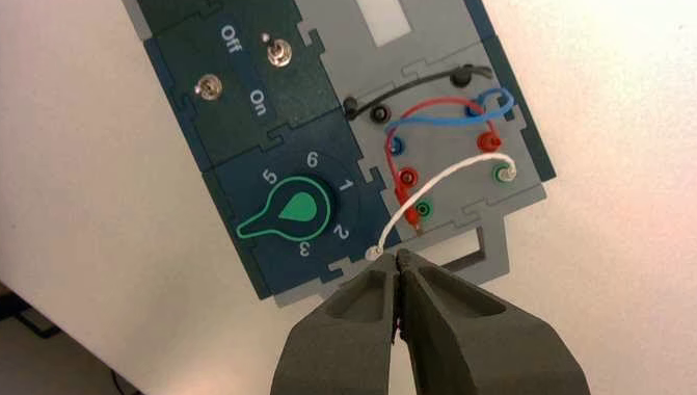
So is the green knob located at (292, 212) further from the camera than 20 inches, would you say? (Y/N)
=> N
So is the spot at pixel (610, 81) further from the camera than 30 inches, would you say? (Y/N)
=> N
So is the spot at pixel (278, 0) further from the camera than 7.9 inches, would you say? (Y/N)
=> Y
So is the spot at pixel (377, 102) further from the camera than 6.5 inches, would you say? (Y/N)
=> Y
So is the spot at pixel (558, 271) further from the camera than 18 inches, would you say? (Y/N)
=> N
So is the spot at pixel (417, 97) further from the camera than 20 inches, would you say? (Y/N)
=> N
